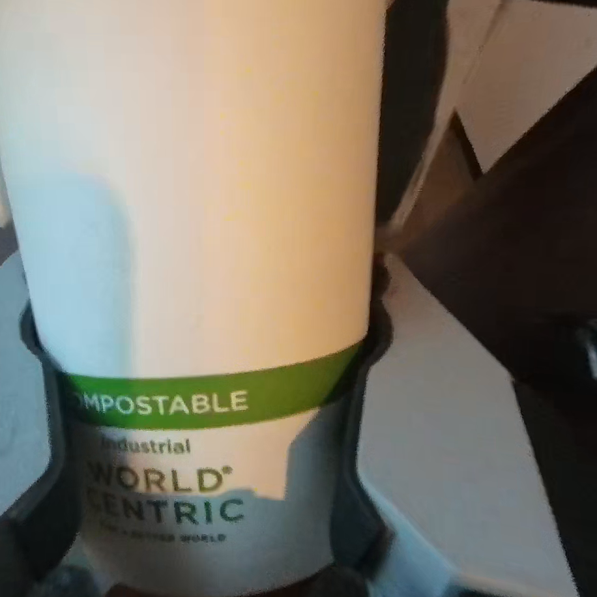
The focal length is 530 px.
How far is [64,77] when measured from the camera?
0.228ft

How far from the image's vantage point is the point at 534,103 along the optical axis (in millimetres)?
1396

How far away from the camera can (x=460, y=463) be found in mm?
79

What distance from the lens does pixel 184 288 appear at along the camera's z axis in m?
0.077

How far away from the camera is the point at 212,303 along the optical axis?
0.256 ft

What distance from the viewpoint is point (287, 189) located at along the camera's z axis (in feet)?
0.260

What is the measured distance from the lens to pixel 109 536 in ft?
0.294

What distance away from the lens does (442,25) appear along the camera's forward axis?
10.8 centimetres

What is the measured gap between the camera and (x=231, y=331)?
0.263 ft
